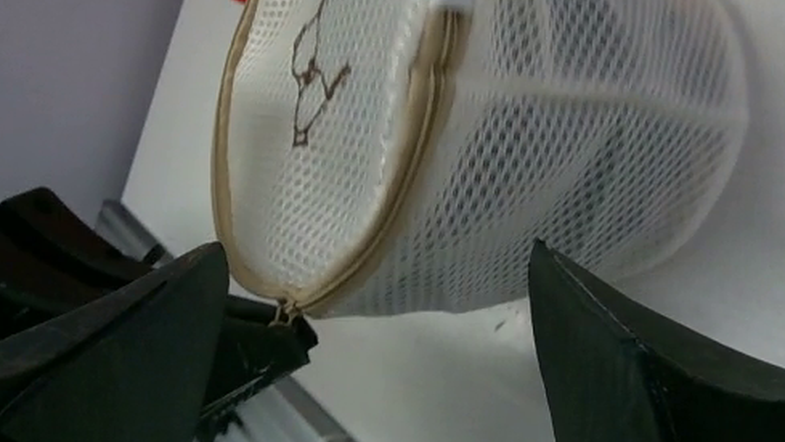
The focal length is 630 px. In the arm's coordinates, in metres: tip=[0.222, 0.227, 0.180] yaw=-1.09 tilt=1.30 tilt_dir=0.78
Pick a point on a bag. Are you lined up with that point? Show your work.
Bag: pixel (472, 73)
Going straight down, the gripper lands at: (681, 309)
Gap right in the image ≈ 0.019 m (measured in the arm's xy plane; from this camera angle, the point appears left of the landing spot)
Gap up in the image ≈ 0.047 m
Image right, in the arm's axes = (cos(yaw), sin(yaw)) = (cos(-1.09), sin(-1.09)) = (0.462, -0.887)
Image up, in the arm's axes = (-sin(yaw), cos(yaw)) = (0.887, 0.462)
Move = gap right × image right + gap up × image up = 0.019 × (0.462, -0.887) + 0.047 × (0.887, 0.462) = (0.050, 0.005) m
Goal = tip + move = (0.222, 0.227) + (0.050, 0.005) = (0.272, 0.232) m
Distance to move = √(0.050² + 0.005²) = 0.050 m
Lined up (within 0.02 m)? 0.050 ≥ 0.02, so no
